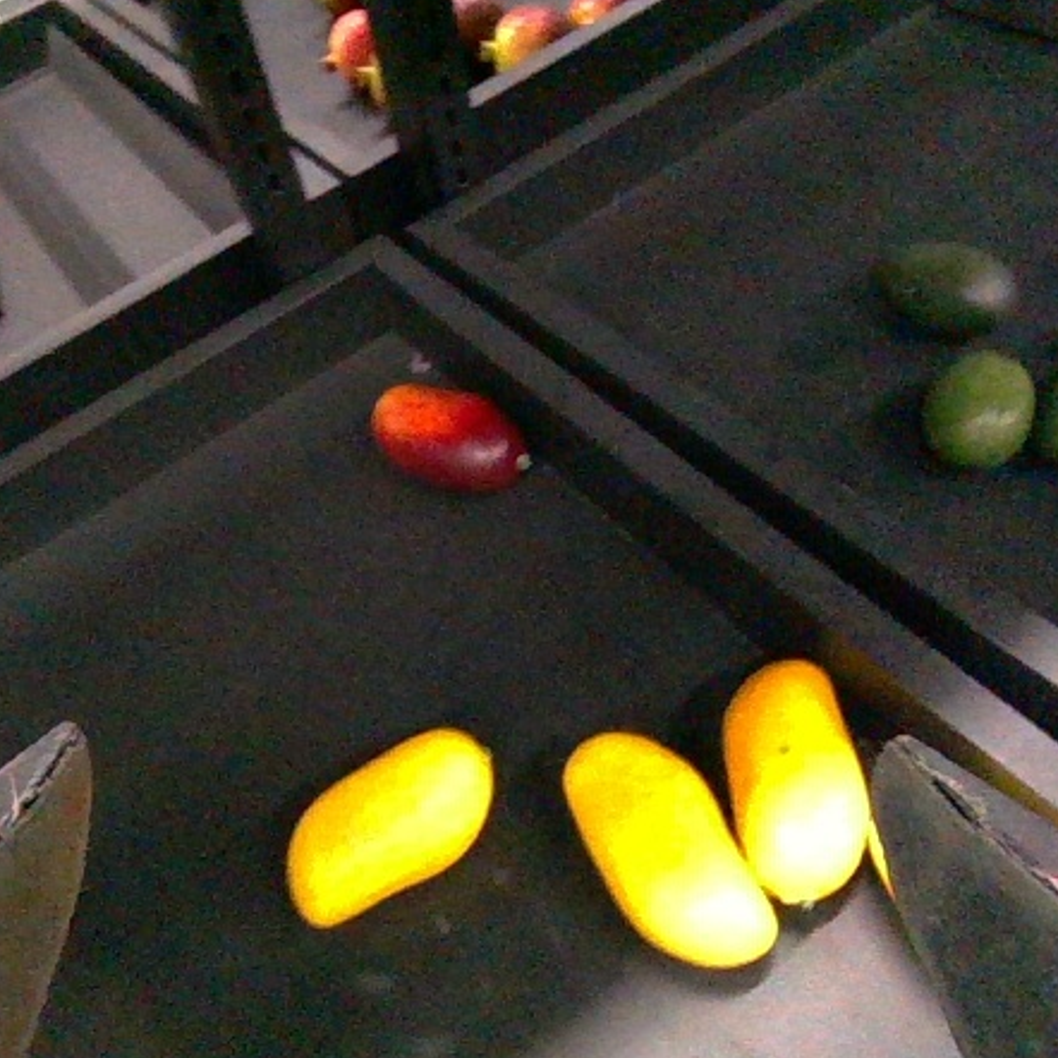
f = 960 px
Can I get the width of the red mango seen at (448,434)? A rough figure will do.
7 centimetres

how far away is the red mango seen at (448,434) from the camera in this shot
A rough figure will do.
63 centimetres

